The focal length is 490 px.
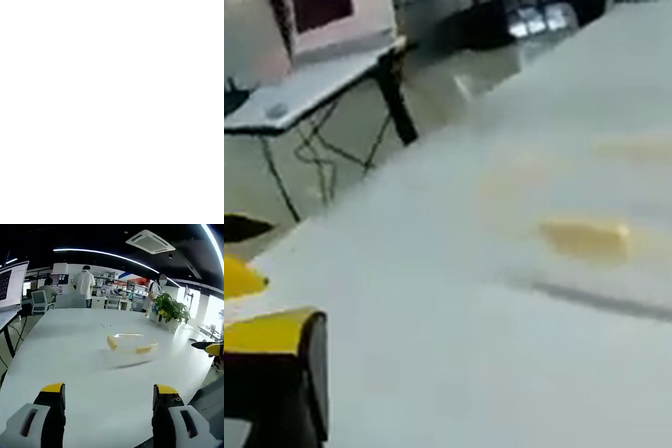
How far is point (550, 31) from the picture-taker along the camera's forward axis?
433.9 cm

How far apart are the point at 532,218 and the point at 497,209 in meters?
0.05

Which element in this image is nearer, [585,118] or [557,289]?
[557,289]

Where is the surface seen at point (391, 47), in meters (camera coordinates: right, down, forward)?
(-0.094, -0.263, 0.714)

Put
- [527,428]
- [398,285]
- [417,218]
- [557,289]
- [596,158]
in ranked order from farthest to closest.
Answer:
[417,218]
[596,158]
[398,285]
[557,289]
[527,428]

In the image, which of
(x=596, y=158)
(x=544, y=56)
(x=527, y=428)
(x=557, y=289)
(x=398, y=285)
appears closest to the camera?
(x=527, y=428)

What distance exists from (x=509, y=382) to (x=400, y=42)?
56.4 cm

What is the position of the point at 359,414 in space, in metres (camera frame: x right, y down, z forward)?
(-0.068, 0.135, 0.326)

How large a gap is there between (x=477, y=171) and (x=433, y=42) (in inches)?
180.81

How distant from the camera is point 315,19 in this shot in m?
0.84

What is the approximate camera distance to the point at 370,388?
34.4cm

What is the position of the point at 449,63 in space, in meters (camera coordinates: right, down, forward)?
(-0.015, -1.553, 4.623)

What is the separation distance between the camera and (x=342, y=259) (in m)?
0.53

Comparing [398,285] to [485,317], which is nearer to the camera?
[485,317]

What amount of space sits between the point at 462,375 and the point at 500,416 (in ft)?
0.16

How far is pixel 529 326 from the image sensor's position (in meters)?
0.34

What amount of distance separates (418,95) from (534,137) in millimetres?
3539

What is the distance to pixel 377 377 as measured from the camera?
352 millimetres

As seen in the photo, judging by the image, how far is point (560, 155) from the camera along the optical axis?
21.13 inches

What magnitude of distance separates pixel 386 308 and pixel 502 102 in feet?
1.55

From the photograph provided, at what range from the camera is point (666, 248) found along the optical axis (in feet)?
1.11

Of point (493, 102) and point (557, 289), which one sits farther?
point (493, 102)

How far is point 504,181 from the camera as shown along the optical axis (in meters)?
0.54
